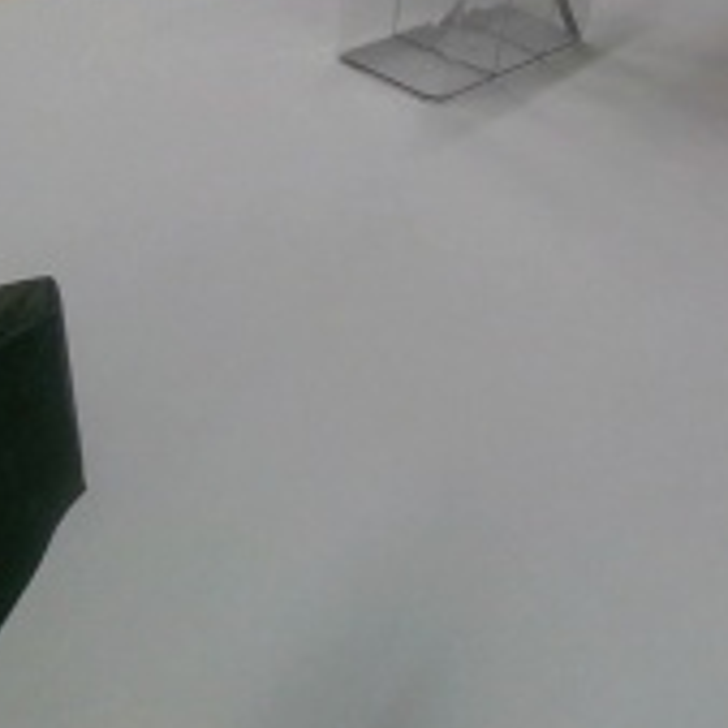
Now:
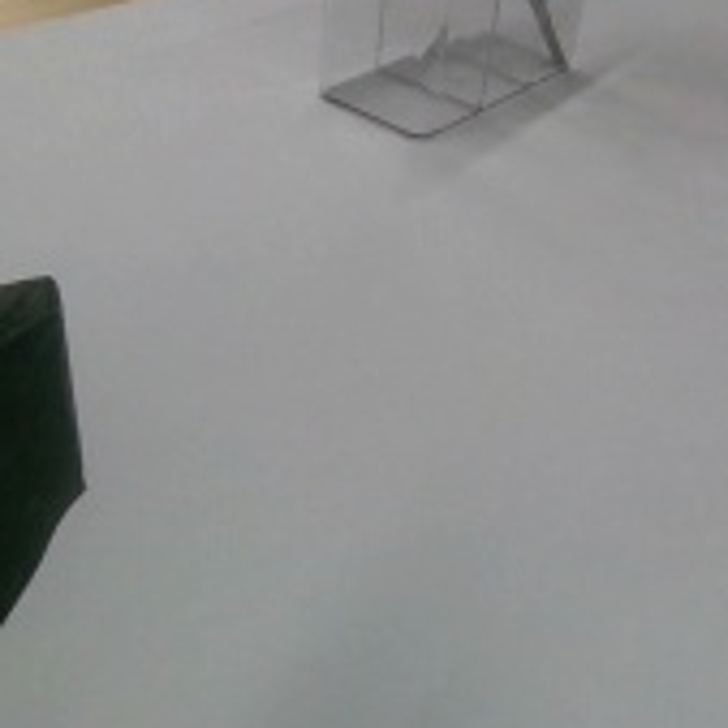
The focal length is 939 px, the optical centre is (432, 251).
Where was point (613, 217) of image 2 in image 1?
[621, 182]
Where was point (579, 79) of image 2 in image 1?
[592, 50]
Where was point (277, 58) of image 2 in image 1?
[296, 24]
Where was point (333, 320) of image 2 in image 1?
[348, 268]
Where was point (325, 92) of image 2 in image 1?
[342, 55]
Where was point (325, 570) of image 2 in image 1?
[337, 491]
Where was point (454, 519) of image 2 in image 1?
[461, 450]
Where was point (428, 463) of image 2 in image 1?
[437, 399]
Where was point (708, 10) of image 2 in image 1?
out of view
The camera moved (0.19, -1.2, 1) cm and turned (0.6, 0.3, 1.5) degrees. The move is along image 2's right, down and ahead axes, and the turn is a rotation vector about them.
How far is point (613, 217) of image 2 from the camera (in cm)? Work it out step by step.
Same point in image 1: (621, 182)
Lens distortion: small
Without the rotation = (621, 182) rotated by (-0.6, -0.3, -1.5) degrees = (614, 187)
Parallax in y = 187 - 217 = -30 px
Pixels from centre = 187 - 251 = -64 px
Depth = (focal length * move down - pixels from centre * move ahead) / parallax = (939 * (-1.2) - (-64) * 1) / (-30) = (-1126.8 - (-64)) / (-30) = -1062.8 / (-30) = 35.4 cm
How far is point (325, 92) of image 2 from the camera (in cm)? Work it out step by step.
Same point in image 1: (342, 55)
Lens distortion: small
Without the rotation = (342, 55) rotated by (-0.6, -0.3, -1.5) degrees = (332, 68)
Parallax in y = 68 - 92 = -24 px
Pixels from centre = 68 - 251 = -183 px
Depth = (focal length * move down - pixels from centre * move ahead) / parallax = (939 * (-1.2) - (-183) * 1) / (-24) = (-1126.8 - (-183)) / (-24) = -943.8 / (-24) = 39.3 cm
